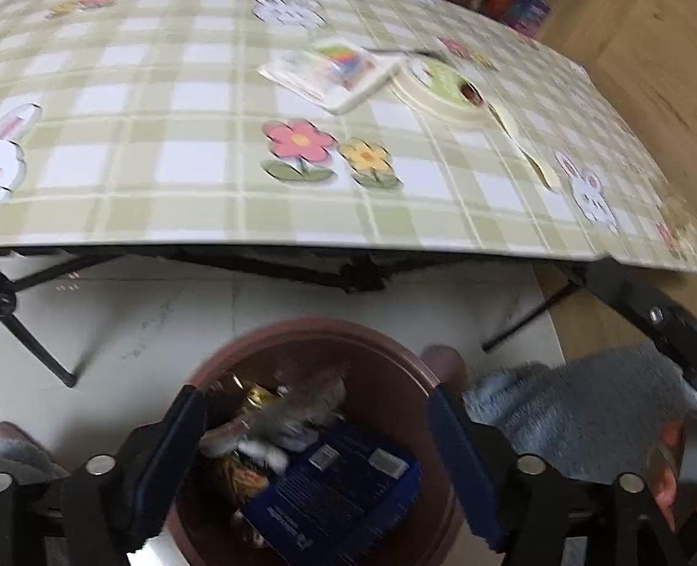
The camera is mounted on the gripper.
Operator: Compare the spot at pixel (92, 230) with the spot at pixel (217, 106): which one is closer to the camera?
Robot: The spot at pixel (92, 230) is the nearer one.
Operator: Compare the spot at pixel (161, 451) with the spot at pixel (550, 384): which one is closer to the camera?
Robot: The spot at pixel (161, 451) is the nearer one.
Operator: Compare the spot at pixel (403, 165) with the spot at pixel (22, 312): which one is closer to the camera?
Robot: The spot at pixel (403, 165) is the nearer one.
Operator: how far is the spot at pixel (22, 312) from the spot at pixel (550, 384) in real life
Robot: Best guess: 0.81 meters.
